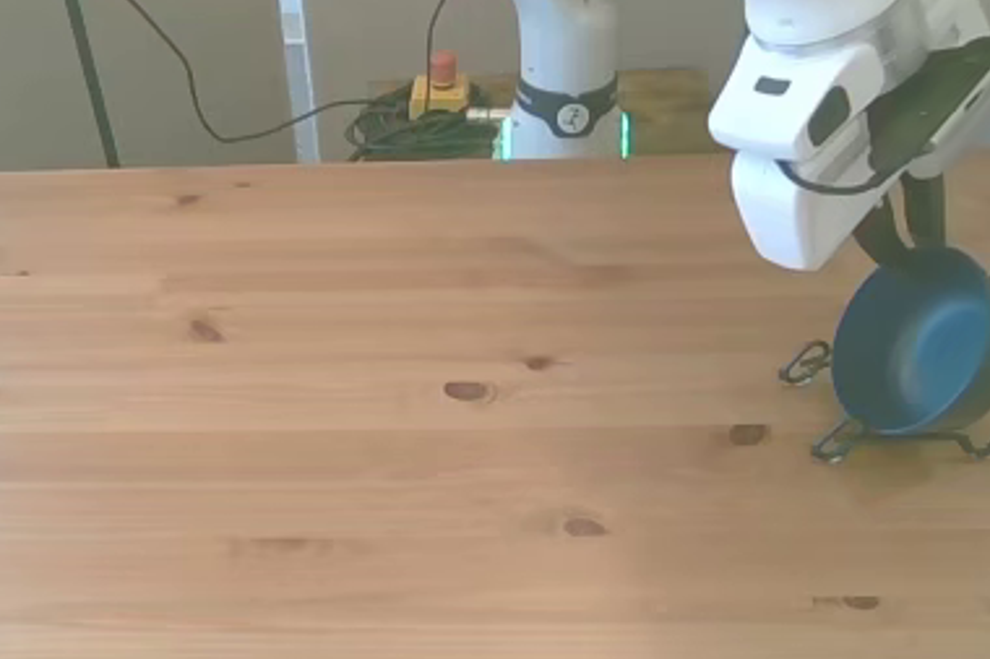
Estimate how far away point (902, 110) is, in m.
0.59
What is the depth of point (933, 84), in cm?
60.3
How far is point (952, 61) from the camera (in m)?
0.61
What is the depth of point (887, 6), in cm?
52.5
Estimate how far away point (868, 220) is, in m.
0.62
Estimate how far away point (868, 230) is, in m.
0.63
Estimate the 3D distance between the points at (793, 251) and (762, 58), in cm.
10.9
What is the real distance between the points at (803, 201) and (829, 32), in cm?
9.3
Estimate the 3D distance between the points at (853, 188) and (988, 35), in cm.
13.7
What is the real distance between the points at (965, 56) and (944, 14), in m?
0.04
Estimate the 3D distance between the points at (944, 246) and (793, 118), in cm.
20.5
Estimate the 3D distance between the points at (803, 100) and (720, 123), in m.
0.05
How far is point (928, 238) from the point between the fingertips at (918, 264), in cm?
1.8
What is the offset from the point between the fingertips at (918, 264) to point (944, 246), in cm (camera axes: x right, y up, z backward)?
1.2, 1.2, 0.9
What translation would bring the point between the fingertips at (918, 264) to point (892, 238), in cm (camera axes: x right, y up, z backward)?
-3.6, 1.7, 4.1
